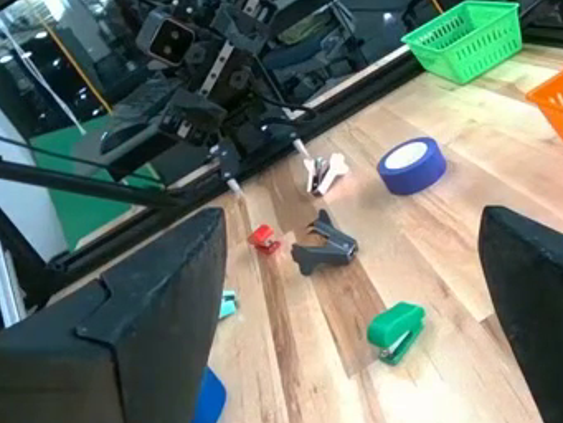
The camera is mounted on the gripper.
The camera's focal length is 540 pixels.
Which way, and how far, should the hand shift sideways to be centered on the blue tape roll seen at (411, 167)?

Right 0.081 m

What's the forward offset of the blue tape roll seen at (411, 167) from the fingertips along the tool axis?

Roughly 0.353 m

